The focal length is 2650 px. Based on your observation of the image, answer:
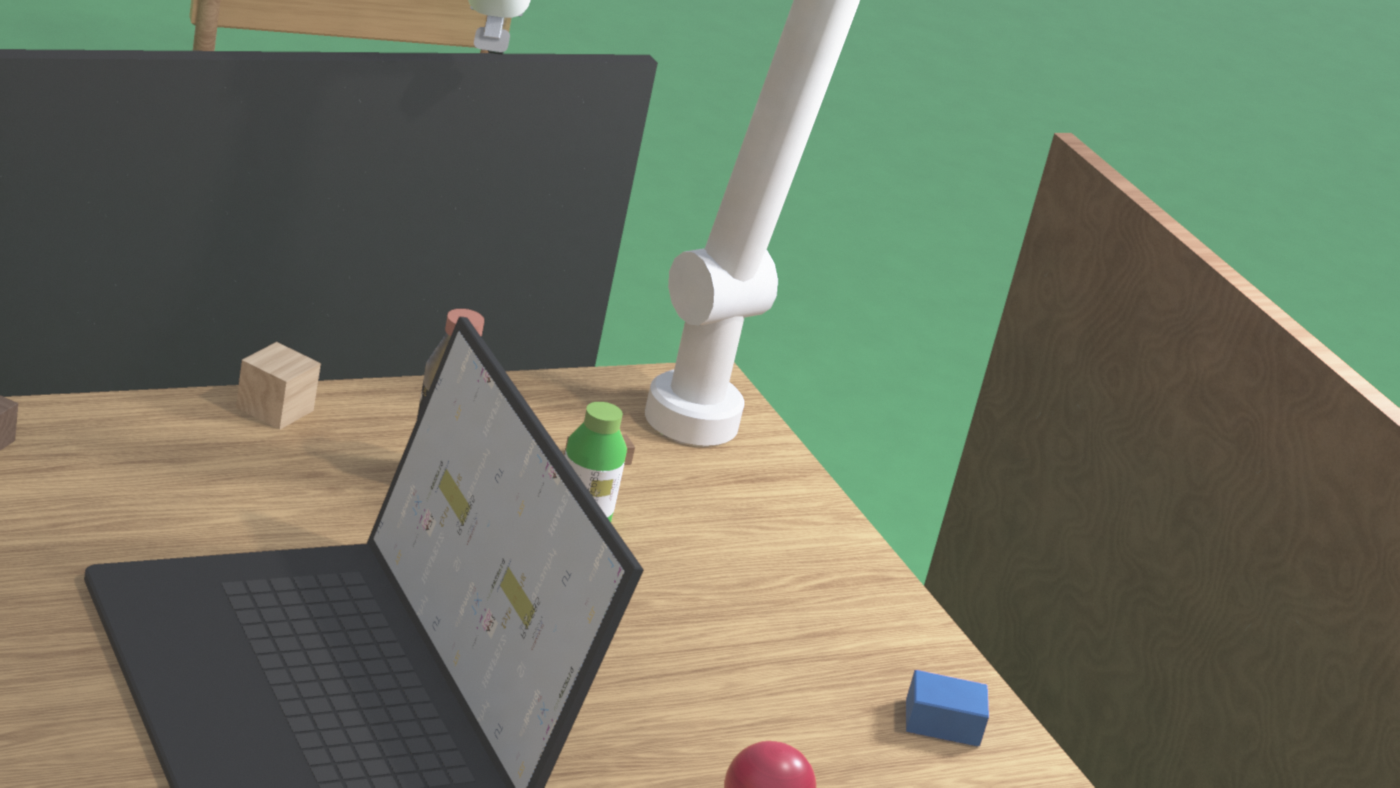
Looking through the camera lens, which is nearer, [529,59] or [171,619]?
[171,619]

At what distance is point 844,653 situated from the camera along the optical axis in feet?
7.014

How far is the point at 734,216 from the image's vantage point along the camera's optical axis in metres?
2.279

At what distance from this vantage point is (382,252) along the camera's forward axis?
104.30 inches

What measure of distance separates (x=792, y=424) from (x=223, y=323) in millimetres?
1410

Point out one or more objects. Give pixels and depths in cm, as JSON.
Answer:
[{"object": "block", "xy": [947, 708], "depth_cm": 204.6}]

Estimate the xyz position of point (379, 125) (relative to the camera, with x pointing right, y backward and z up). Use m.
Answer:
(-0.310, -2.572, 0.260)

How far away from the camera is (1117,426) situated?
2509 mm

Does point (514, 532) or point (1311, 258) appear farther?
point (1311, 258)

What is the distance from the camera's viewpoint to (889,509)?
146.66 inches

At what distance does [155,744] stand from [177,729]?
0.020 meters

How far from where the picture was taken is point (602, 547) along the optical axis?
1.818 meters

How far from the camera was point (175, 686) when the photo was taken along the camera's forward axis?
1907 mm

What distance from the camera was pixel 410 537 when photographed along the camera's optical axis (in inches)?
80.94

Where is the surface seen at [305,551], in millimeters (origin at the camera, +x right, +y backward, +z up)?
(-310, -2089, -124)

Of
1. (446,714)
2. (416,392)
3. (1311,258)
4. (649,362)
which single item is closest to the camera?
(446,714)

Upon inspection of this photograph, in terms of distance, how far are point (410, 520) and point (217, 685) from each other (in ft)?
0.720

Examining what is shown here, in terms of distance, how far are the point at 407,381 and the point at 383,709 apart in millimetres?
509
